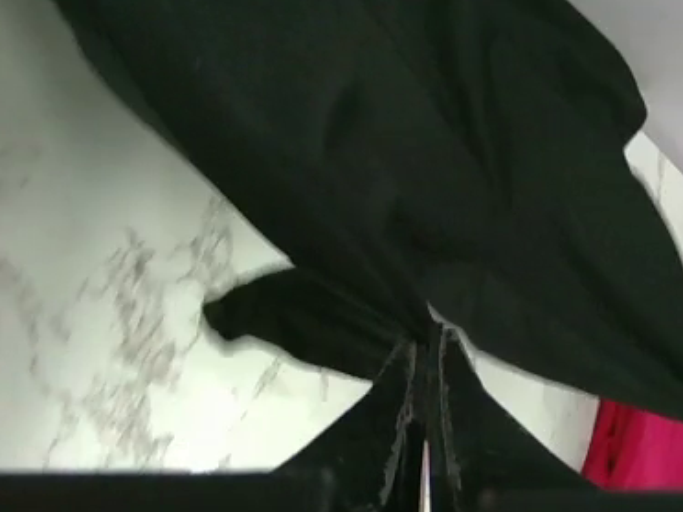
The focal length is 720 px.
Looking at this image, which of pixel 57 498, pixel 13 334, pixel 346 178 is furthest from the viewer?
pixel 346 178

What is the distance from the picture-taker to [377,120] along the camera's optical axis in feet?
1.22

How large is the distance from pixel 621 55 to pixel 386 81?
25.9cm

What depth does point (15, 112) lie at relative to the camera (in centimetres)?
28.8

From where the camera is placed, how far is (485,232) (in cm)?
41.0

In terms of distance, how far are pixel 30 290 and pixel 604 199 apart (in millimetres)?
337

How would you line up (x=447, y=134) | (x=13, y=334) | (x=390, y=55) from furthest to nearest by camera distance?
(x=447, y=134) → (x=390, y=55) → (x=13, y=334)

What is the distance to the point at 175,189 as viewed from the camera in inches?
13.18

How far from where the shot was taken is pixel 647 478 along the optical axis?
620 millimetres

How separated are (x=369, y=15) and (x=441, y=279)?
141 millimetres

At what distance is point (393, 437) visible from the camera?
8.9 centimetres

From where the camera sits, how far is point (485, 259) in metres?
0.41

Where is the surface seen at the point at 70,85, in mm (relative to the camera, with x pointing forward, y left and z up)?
(301, 107, 68)

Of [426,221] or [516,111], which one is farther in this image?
[516,111]

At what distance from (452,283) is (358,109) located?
4.07 inches

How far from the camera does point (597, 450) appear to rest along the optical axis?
2.010 feet

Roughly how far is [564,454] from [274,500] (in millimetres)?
612

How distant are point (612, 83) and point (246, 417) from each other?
0.36m

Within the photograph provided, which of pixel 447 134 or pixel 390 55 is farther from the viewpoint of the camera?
pixel 447 134

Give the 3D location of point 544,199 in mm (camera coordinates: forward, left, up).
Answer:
(436, -126, 35)

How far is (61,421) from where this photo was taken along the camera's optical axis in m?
0.31

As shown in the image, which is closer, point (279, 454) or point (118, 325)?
point (118, 325)

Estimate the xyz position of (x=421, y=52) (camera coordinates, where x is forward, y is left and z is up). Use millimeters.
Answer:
(401, -45, 114)
